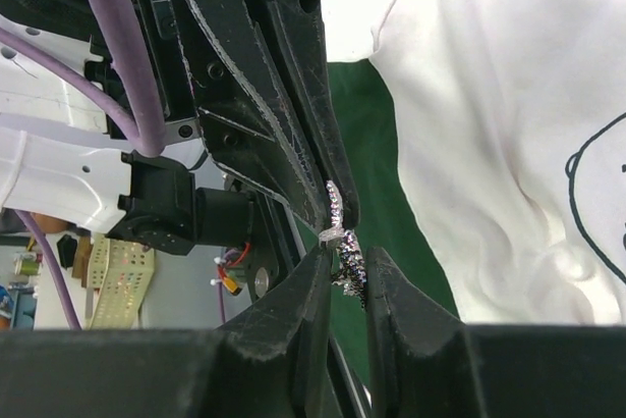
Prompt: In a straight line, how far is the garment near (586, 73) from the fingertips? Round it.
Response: About 16 centimeters

